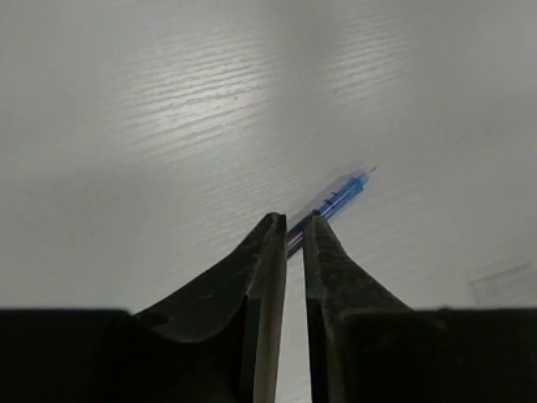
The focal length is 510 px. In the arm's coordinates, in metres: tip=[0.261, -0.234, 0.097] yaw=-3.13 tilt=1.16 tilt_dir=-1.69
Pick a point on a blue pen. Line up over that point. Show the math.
Blue pen: pixel (333, 203)
Going straight down, the gripper lands at: (245, 251)
Offset right in the picture ≈ 0.040 m
Offset up in the picture ≈ 0.022 m
Picture right, in the arm's axes = (cos(yaw), sin(yaw)) = (cos(-3.13), sin(-3.13)) = (-1.000, -0.012)
Picture up, in the arm's axes = (-sin(yaw), cos(yaw)) = (0.012, -1.000)
Move = offset right * picture right + offset up * picture up = 0.040 * (-1.000, -0.012) + 0.022 * (0.012, -1.000) = (-0.040, -0.022) m
New position = tip + move = (0.261, -0.234) + (-0.040, -0.022) = (0.221, -0.256) m
Distance to move = sqrt((-0.040)^2 + (-0.022)^2) = 0.046 m
Already lined up (within 0.02 m)? 0.046 >= 0.02, so no
